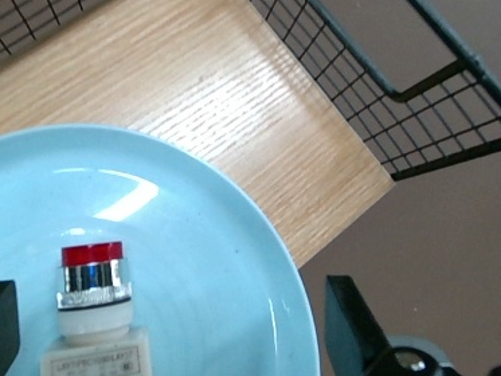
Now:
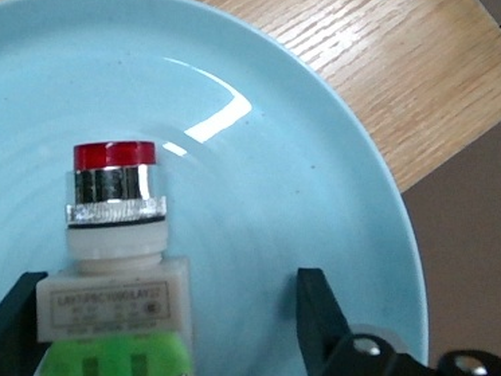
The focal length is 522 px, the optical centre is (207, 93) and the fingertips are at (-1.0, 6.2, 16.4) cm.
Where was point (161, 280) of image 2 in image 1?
[133, 345]
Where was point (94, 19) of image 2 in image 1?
[71, 146]
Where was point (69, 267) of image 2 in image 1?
[59, 340]
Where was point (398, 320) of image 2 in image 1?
[300, 363]
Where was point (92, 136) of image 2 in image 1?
[70, 236]
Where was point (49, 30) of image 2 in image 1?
[35, 154]
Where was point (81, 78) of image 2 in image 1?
[59, 191]
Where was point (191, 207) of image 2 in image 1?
[147, 287]
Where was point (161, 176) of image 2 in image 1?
[127, 266]
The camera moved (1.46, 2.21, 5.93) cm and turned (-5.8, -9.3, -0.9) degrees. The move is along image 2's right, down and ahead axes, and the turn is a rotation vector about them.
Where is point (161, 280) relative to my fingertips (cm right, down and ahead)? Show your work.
Same point in image 1: (133, 345)
Lens distortion: small
Without the rotation = (133, 345) rotated by (5.8, 9.3, 0.9) degrees = (216, 280)
Parallax in x = 216 − 161 = 55 px
Pixels from centre = 216 − 207 = 9 px
Depth = (focal length × move right − pixels from centre × move ahead) / parallax = (522 × 1.46 − 9 × 5.93) / 55 = (762.12 − 53.37) / 55 = 708.75 / 55 = 12.9 cm
Right of the camera = (x − centre x) × depth / focal length = (161 − 207) × 12.9 / 522 = -1.1 cm
Down from the camera = (y − centre y) × depth / focal length = (280 − 93) × 12.9 / 522 = 4.6 cm
From the fingertips = (right, down, depth) − fingertips = (-1.1, 4.6, 12.9) − (-1.0, 6.2, 16.4) = (-0.1, -1.6, -3.5) cm
Would the fingertips close on that exact spot? no
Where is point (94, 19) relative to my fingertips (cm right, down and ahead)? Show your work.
Same point in image 1: (71, 146)
Lens distortion: small
Without the rotation = (71, 146) rotated by (5.8, 9.3, 0.9) degrees = (159, 91)
Parallax in y = 91 − 19 = 72 px
Pixels from centre = 91 − 93 = -2 px
Depth = (focal length × move down − pixels from centre × move ahead) / parallax = (522 × 2.21 − (-2) × 5.93) / 72 = (1153.62 − (-11.86)) / 72 = 1165.48 / 72 = 16.2 cm
Right of the camera = (x − centre x) × depth / focal length = (94 − 207) × 16.2 / 522 = -3.5 cm
Down from the camera = (y − centre y) × depth / focal length = (19 − 93) × 16.2 / 522 = -2.3 cm
From the fingertips = (right, down, depth) − fingertips = (-3.5, -2.3, 16.2) − (-1.0, 6.2, 16.4) = (-2.5, -8.5, -0.2) cm
Would the fingertips close on that exact spot? no
